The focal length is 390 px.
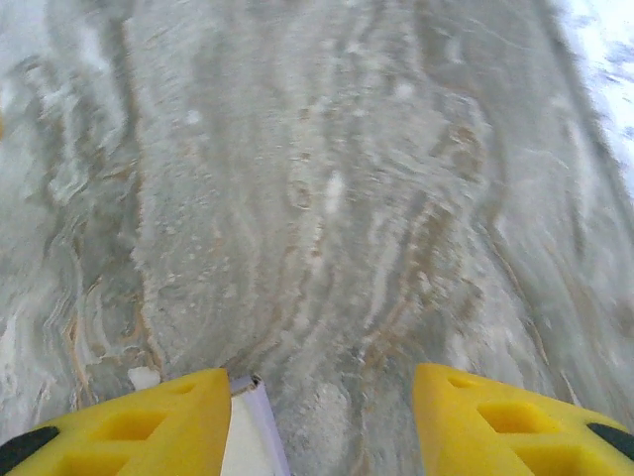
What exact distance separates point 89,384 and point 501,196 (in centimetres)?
33.1

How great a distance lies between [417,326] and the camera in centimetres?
28.7

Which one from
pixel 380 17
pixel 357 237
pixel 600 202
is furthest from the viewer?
pixel 600 202

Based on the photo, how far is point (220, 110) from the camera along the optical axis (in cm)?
28.0

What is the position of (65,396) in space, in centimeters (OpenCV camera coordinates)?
(-14.9, 9.3, 22.5)

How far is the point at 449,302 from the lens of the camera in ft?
0.97

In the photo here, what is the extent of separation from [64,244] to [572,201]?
40.2 cm

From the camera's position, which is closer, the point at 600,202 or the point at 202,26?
the point at 202,26

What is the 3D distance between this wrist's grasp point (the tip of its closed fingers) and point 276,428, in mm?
178

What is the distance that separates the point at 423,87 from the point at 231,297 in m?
0.23

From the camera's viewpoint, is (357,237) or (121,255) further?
(357,237)

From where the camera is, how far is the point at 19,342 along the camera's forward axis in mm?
225

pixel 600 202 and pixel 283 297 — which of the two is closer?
pixel 283 297

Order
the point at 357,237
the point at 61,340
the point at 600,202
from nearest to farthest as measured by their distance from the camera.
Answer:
the point at 61,340
the point at 357,237
the point at 600,202

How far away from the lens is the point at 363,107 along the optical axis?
31.0 centimetres

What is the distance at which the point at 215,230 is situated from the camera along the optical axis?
0.26 meters

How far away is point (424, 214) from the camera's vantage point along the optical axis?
12.01 inches

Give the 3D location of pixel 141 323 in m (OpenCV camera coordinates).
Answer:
(-0.112, 0.054, 0.242)

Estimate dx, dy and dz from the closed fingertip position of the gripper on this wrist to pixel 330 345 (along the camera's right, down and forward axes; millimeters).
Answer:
(7, 39, 175)

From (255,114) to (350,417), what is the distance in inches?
8.90

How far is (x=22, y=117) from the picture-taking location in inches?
9.74

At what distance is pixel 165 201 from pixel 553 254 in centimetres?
31.4

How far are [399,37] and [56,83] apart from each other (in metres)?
0.27

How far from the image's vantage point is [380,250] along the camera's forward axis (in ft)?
0.95

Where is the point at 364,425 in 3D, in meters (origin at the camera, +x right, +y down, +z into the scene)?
(0.031, 0.128, 0.264)

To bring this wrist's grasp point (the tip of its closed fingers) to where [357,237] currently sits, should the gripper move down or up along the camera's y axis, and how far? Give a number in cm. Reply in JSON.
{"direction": "up", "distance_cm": 3.6}

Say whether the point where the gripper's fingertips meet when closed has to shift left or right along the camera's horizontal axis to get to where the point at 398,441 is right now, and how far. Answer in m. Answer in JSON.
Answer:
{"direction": "right", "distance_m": 0.055}
